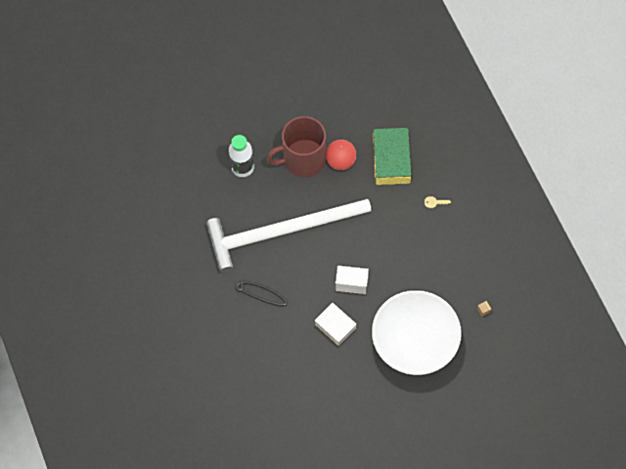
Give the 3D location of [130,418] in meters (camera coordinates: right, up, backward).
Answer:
(-0.353, -0.356, -2.781)

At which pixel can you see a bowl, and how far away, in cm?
(416, 332), 283.5 cm

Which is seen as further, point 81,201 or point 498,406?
point 81,201

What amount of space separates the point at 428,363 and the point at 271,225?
1.402 feet

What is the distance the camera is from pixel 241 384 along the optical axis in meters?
2.80

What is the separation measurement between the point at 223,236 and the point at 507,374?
24.75 inches

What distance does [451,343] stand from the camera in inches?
110.14

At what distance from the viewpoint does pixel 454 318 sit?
2.79m

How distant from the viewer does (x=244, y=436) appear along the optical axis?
2.76m

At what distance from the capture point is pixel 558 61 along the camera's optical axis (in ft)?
13.41

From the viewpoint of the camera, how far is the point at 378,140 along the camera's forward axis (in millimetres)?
2964

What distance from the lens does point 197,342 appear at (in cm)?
283.9

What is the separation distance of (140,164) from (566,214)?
4.549ft

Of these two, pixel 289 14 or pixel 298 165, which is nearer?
pixel 298 165

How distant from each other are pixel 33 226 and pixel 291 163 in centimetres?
54.4

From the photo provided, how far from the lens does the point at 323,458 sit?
2743mm

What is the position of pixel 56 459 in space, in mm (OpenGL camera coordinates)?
(-491, -431, -2751)
